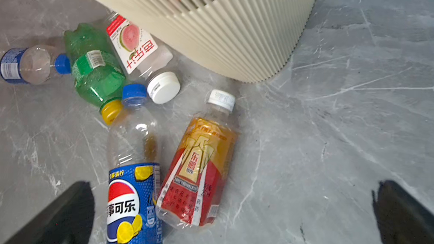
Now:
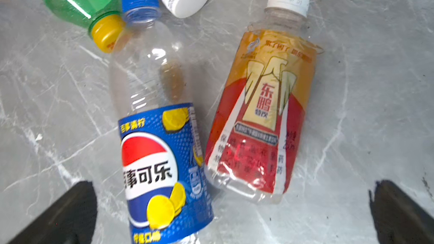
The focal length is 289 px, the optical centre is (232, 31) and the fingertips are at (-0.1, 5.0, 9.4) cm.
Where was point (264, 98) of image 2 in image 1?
[192, 161]
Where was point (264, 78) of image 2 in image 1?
[194, 149]
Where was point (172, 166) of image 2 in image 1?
[136, 203]
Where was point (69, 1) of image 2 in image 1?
[91, 89]
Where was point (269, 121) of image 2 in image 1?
[193, 176]
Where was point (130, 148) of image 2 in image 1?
[112, 190]
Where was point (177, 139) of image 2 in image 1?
[143, 185]
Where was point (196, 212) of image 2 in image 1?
[148, 236]
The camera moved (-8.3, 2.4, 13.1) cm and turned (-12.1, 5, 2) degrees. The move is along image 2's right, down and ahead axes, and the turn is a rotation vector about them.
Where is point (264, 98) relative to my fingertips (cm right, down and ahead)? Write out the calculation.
In image 1: (192, 161)
Lens distortion: small
With the camera's turn undone = (192, 161) rotated by (12.1, -5, -2) degrees = (173, 96)
Parallax in x = 173 − 264 = -91 px
Pixels from centre = 173 − 232 = -59 px
Depth = (focal length × move right − pixels from centre × move ahead) ÷ parallax = (289 × (-8.3) − (-59) × 13.1) ÷ (-91) = (-2398.7 − (-772.9)) ÷ (-91) = -1625.8 ÷ (-91) = 17.9 cm
Right of the camera ≈ 2.0 cm
Down from the camera ≈ 3.9 cm
From the fingertips = (right, down, depth) − fingertips = (2.0, 3.9, 17.9) − (-0.1, 5.0, 9.4) = (2.1, -1.1, 8.5) cm
If I closed now, would that point be between the fingertips? no
